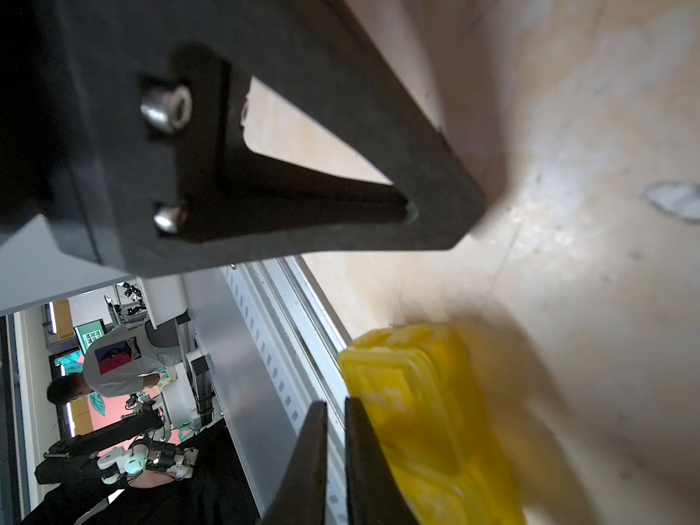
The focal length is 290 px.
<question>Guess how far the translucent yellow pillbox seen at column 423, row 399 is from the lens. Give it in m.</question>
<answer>around 0.077 m</answer>
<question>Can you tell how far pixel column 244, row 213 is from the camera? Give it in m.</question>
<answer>around 0.068 m</answer>
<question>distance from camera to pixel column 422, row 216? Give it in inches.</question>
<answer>around 2.7 in</answer>
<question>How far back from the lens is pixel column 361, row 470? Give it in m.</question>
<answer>around 0.070 m</answer>
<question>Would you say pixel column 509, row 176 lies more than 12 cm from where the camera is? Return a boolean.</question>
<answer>false</answer>
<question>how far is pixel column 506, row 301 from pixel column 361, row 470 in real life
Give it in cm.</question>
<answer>around 5.1 cm</answer>
